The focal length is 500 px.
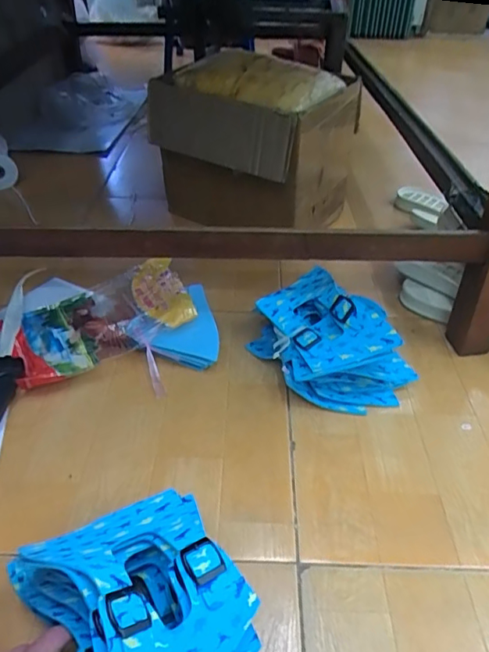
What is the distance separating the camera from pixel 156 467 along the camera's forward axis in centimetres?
57.5

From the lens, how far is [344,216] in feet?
3.435

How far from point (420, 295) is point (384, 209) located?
0.433 meters

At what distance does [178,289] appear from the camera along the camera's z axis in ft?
2.466

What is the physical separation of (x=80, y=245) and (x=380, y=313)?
0.375 m

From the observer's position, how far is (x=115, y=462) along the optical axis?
1.900 feet

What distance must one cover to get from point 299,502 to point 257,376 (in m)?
0.195

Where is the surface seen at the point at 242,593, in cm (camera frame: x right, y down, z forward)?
(-0.2, 20.9, 39.2)

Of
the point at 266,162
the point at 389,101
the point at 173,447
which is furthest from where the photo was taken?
the point at 389,101

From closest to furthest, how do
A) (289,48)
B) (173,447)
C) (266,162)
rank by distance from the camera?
(173,447)
(266,162)
(289,48)

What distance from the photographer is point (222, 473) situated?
0.572 m

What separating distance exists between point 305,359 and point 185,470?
195 mm

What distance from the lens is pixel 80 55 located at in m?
1.574

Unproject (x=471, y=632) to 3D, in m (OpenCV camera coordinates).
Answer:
(0.205, 0.276, 0.453)

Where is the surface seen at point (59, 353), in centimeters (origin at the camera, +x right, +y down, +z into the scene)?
(-25.2, 3.8, 68.5)

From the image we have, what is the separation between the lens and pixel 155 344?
69.1cm

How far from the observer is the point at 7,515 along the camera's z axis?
0.538 metres

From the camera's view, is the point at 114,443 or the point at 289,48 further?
the point at 289,48

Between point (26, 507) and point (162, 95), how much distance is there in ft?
2.233

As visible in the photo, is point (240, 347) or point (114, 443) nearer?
point (114, 443)

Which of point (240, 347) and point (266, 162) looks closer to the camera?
point (240, 347)

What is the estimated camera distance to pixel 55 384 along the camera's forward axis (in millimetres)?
660

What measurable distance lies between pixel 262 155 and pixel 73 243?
1.195ft
